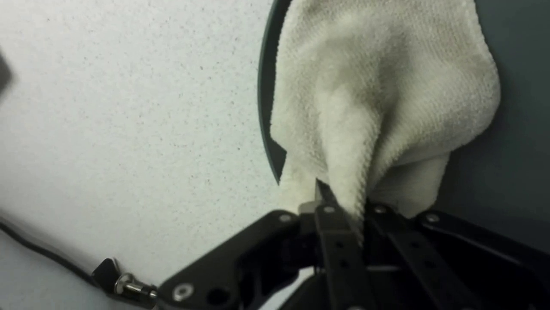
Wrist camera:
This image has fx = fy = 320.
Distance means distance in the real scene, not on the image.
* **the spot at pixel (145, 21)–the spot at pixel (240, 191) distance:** 157 mm
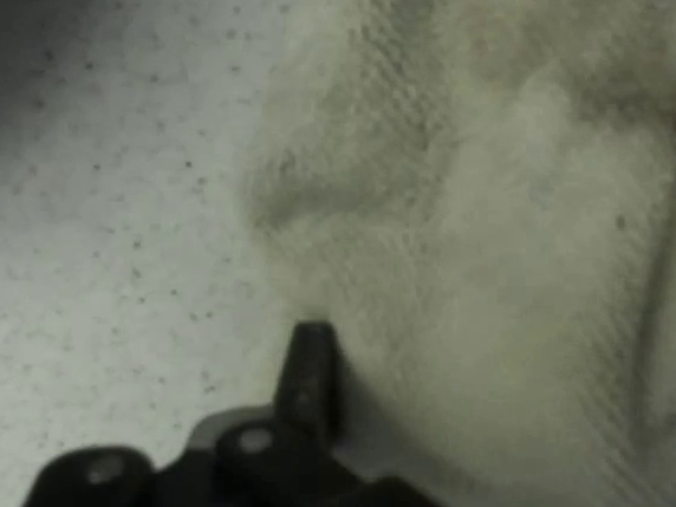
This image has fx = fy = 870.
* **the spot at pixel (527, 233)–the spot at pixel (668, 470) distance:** 46 mm
